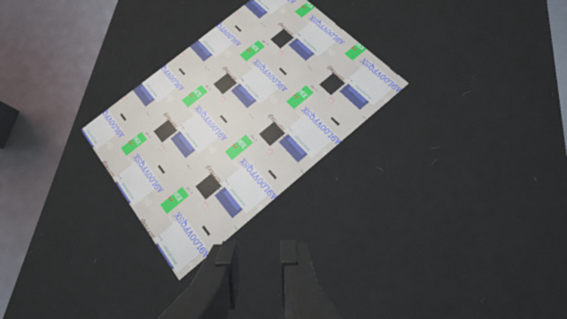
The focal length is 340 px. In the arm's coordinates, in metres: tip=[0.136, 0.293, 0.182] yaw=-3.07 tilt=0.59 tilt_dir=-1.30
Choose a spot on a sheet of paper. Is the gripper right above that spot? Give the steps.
Sheet of paper: at (236, 122)
Where the gripper would land: (301, 270)
Error right in the picture ~ -0.063 m
Error up in the picture ~ 0.150 m
Picture right, in the arm's axes = (cos(yaw), sin(yaw)) = (cos(-3.07), sin(-3.07)) = (-0.997, -0.072)
Picture up, in the arm's axes = (-sin(yaw), cos(yaw)) = (0.072, -0.997)
Move = error right * picture right + error up * picture up = -0.063 * (-0.997, -0.072) + 0.150 * (0.072, -0.997) = (0.074, -0.145) m
Target = tip + move = (0.136, 0.293) + (0.074, -0.145) = (0.210, 0.148) m
Length of the move = sqrt(0.074**2 + (-0.145)**2) = 0.163 m
Lined up (within 0.02 m)? 0.163 >= 0.02, so no
